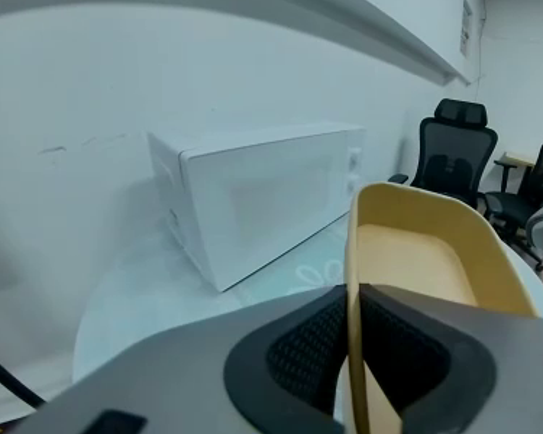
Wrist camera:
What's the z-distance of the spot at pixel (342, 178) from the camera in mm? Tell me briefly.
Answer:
Close to 517 mm.
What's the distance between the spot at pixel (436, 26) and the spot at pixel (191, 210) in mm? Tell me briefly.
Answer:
roughly 1674 mm
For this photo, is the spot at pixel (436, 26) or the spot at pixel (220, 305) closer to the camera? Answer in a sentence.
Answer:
The spot at pixel (220, 305) is closer.
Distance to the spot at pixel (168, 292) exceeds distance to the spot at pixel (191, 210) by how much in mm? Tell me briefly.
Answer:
Looks like 104 mm.
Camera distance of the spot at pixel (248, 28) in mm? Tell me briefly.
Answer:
559 mm or so.
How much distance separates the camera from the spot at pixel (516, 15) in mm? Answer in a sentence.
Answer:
I'd say 745 mm.
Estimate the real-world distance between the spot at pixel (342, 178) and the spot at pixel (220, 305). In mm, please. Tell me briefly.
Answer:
Looks like 384 mm.
